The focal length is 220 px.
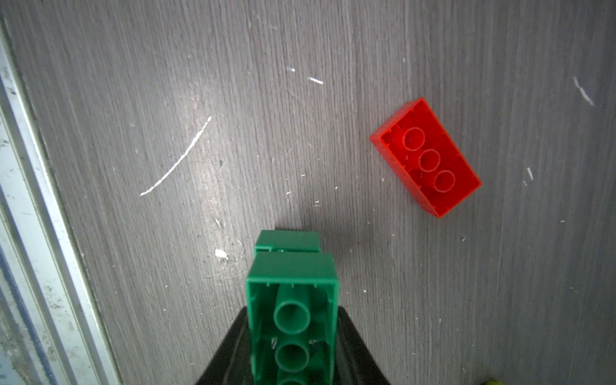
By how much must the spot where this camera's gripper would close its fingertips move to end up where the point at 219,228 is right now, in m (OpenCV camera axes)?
(-0.061, -0.026, 0.072)

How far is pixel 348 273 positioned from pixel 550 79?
18.1 centimetres

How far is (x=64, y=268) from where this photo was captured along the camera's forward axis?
178 millimetres

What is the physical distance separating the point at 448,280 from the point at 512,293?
0.053m

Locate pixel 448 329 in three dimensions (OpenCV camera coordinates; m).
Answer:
(0.126, 0.106, 0.180)

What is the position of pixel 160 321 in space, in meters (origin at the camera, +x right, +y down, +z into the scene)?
(-0.119, 0.103, 0.187)

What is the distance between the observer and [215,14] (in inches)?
5.41

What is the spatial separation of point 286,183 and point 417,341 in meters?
0.169

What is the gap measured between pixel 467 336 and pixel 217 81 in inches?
10.68

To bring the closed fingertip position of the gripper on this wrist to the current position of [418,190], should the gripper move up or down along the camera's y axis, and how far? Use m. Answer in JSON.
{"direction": "up", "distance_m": 0.053}

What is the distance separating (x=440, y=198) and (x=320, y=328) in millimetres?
109

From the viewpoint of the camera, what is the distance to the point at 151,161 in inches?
6.23

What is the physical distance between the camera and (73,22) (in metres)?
0.140

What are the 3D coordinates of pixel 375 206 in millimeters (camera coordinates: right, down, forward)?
(58, 9, 161)

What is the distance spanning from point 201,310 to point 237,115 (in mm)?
152

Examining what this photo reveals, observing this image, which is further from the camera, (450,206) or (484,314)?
(484,314)

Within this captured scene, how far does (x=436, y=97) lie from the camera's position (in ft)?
0.473

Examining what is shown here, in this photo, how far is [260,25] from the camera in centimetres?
13.8

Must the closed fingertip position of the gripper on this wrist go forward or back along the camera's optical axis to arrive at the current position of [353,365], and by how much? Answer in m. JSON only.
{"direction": "back", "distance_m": 0.031}

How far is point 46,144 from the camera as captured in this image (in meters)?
0.157

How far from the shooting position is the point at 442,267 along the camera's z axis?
16.9 centimetres

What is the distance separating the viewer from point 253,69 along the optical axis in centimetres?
14.3

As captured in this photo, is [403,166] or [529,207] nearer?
[403,166]

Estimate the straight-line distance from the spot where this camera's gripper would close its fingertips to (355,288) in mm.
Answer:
94

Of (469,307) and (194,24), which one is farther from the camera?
(469,307)
